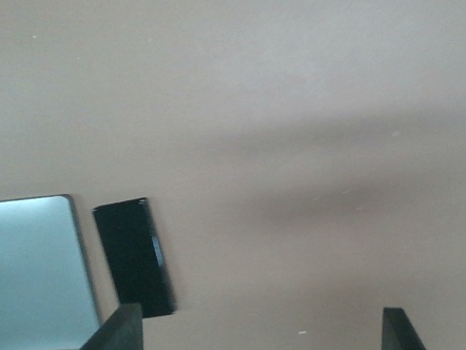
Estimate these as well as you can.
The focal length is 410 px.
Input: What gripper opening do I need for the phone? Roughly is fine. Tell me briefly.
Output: It's about 7 cm across.
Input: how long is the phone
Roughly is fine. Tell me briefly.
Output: Somewhere around 16 cm.
